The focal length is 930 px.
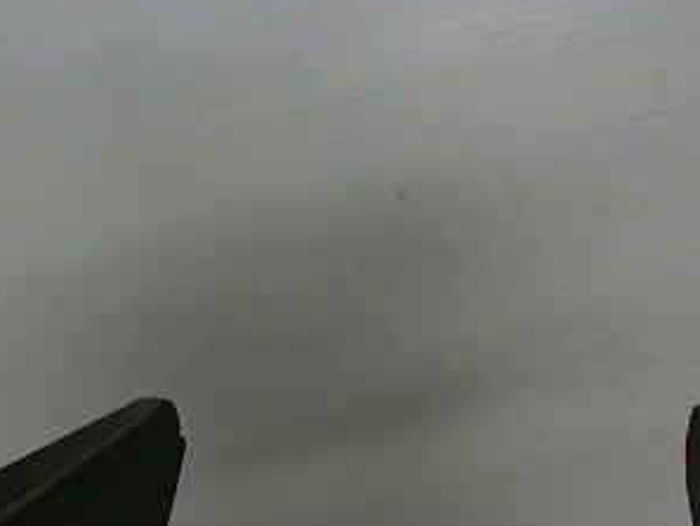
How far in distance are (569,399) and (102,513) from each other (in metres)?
0.184

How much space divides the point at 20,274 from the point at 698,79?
195 millimetres

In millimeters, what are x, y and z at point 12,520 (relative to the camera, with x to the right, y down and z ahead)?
(-36, 27, 101)

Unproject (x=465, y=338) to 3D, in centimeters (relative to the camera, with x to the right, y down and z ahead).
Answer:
(3.5, 2.2, 27.2)

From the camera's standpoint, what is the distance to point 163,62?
0.249 meters

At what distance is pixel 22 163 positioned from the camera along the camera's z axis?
0.254m

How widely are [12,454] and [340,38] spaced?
14.9 centimetres

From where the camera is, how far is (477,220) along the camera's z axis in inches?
10.35

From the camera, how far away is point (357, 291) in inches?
10.49

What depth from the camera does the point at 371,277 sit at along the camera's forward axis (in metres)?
0.266

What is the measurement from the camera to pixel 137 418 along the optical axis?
5.47 inches

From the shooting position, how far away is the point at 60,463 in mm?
117

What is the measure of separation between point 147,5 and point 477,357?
0.431 feet

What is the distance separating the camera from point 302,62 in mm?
250

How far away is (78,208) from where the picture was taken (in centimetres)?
25.7

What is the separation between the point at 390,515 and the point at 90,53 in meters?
0.157

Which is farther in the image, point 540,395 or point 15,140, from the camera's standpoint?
point 540,395

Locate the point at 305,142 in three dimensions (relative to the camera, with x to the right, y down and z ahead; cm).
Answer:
(-1.1, -3.2, 25.6)

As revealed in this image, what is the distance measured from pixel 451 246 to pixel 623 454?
0.089m

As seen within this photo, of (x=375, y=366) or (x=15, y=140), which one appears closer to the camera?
(x=15, y=140)

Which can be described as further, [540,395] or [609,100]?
[540,395]
